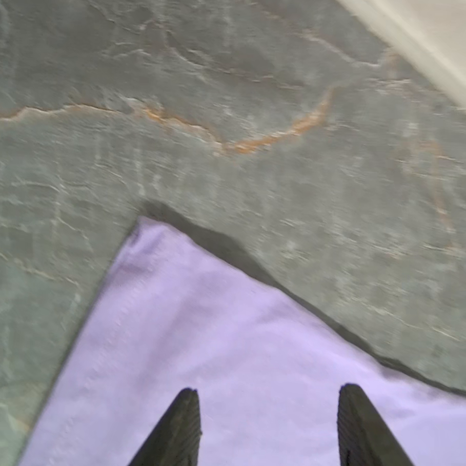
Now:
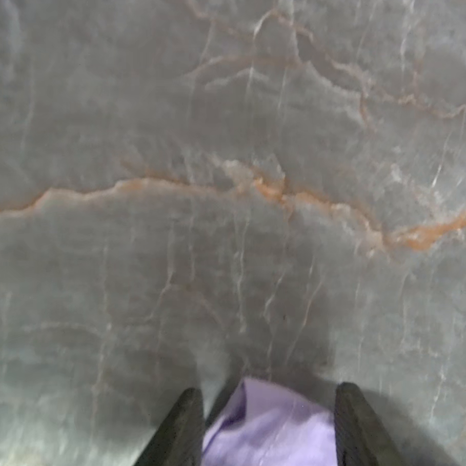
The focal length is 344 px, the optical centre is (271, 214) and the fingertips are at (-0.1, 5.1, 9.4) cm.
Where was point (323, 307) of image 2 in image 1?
[189, 183]
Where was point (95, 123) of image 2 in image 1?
[52, 73]
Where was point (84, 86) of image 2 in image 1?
[45, 53]
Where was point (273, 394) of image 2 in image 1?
[158, 226]
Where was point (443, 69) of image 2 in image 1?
[251, 56]
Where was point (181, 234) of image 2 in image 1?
[103, 136]
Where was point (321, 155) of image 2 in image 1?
[183, 98]
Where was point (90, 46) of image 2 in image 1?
[48, 32]
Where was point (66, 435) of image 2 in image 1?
[37, 248]
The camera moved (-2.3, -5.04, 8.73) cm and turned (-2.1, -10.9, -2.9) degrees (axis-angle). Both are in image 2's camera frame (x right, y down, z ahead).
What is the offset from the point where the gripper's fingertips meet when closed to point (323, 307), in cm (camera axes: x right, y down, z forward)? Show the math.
Match in image 1: (189, 183)
Lens distortion: small
With the camera's turn undone = (189, 183) rotated by (2.1, 10.9, 2.9) degrees = (258, 169)
Parallax in y = 169 - 307 = -138 px
Pixels from centre = 169 - 214 = -45 px
Depth = (focal length × move down - pixels from centre × move ahead) / parallax = (344 × (-5.04) - (-45) × 8.73) / (-138) = (-1733.76 - (-392.85)) / (-138) = -1340.91 / (-138) = 9.7 cm
Right of the camera = (x - centre x) × depth / focal length = (323 - 271) × 9.7 / 344 = 1.5 cm
Down from the camera = (y - centre y) × depth / focal length = (307 - 214) × 9.7 / 344 = 2.6 cm
Offset = (right, down, depth) - fingertips = (1.5, 2.6, 9.7) - (-0.1, 5.1, 9.4) = (1.6, -2.5, 0.3) cm
Between the fingers? no
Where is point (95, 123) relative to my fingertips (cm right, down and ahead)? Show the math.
Match in image 1: (52, 73)
Lens distortion: small, but non-square pixels can throw off triangulation
Estimated depth ≈ 8.5 cm
Right of the camera ≈ -4.4 cm
Down from the camera ≈ -2.1 cm
Offset = (right, down, depth) - fingertips = (-4.4, -2.1, 8.5) - (-0.1, 5.1, 9.4) = (-4.3, -7.2, -0.9) cm
Between the fingers? no
